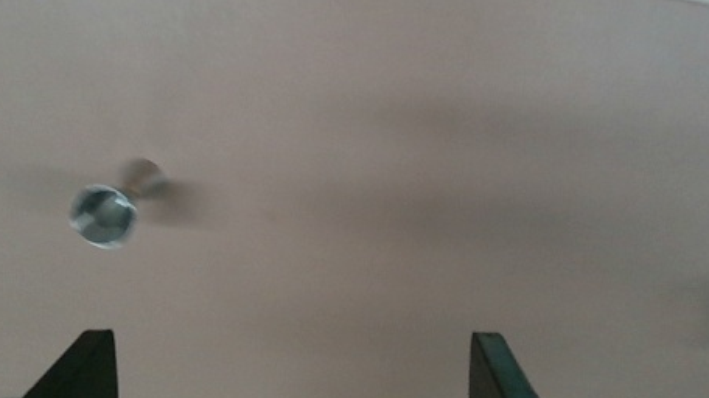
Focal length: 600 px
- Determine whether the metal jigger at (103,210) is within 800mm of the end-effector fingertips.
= yes
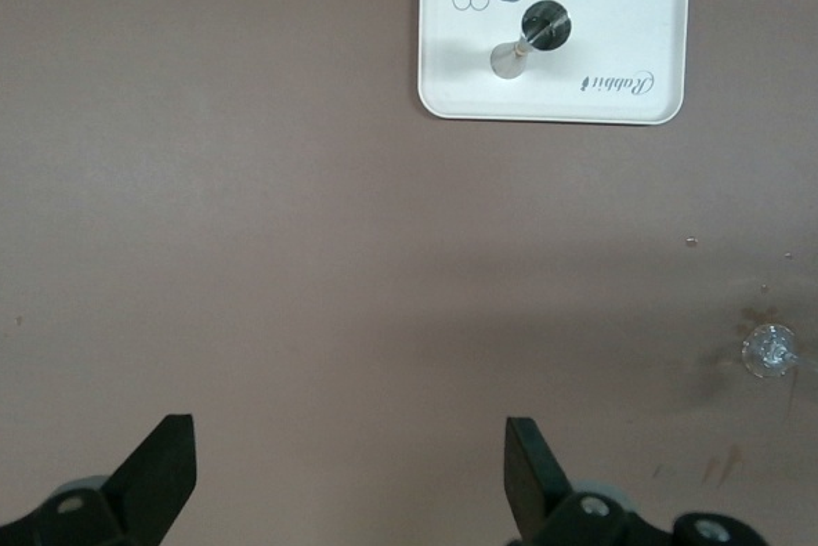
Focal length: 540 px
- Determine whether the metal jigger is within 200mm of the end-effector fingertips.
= no
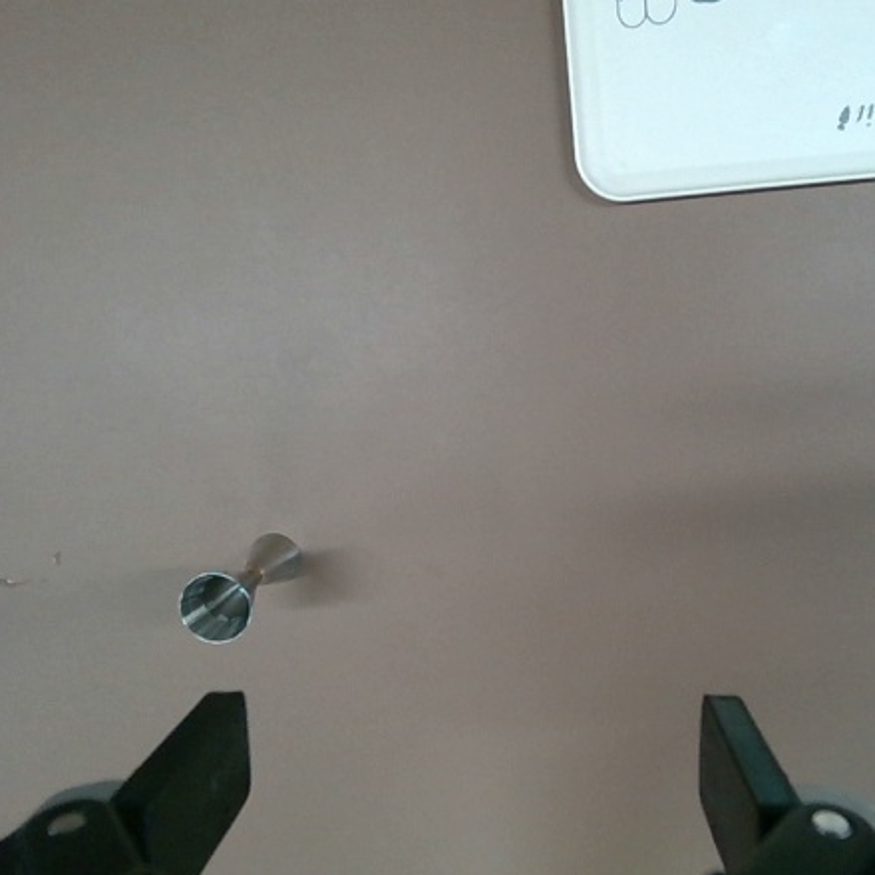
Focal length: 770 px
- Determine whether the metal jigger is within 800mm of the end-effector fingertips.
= yes
